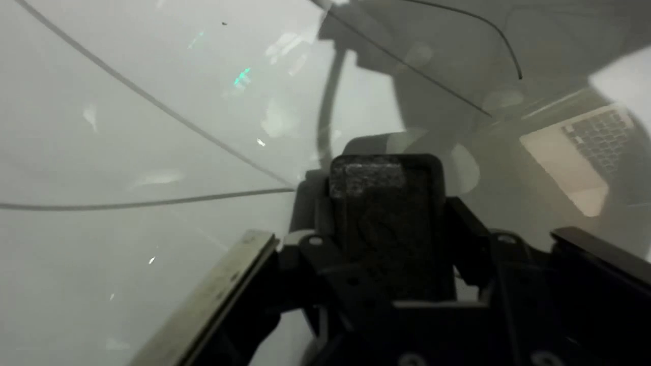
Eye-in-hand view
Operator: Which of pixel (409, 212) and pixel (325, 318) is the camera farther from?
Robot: pixel (409, 212)
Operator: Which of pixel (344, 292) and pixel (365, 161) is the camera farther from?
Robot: pixel (365, 161)
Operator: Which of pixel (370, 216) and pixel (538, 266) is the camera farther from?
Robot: pixel (370, 216)
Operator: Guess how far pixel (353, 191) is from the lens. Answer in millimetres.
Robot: 158 millimeters
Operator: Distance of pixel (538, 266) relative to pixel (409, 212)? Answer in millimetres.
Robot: 53 millimeters
